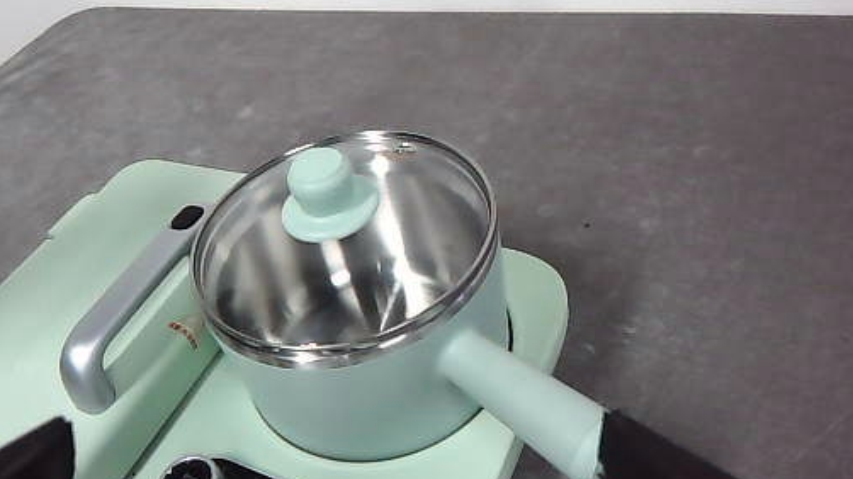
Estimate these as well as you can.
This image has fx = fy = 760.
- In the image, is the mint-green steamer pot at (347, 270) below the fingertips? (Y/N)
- N.
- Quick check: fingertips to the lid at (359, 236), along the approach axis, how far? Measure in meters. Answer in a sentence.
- For the fingertips to be even with the lid at (359, 236), the arm must advance 0.241 meters.
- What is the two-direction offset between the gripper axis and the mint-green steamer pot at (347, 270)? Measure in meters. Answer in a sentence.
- In the tool frame, pointing the fingers straight at the mint-green steamer pot at (347, 270) calls for a shift of 0.005 meters right and 0.069 meters down.
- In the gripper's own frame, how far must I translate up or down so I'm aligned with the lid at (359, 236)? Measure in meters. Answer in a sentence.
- For the arm to point straight at the lid at (359, 236), its up/down shift in the gripper frame is 0.052 meters down.
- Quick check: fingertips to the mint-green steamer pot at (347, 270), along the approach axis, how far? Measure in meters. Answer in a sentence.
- For the fingertips to be even with the mint-green steamer pot at (347, 270), the arm must advance 0.240 meters.
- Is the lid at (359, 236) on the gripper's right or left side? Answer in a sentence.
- From the hand's current position, the lid at (359, 236) is to the right.
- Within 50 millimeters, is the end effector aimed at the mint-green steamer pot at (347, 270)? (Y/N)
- N
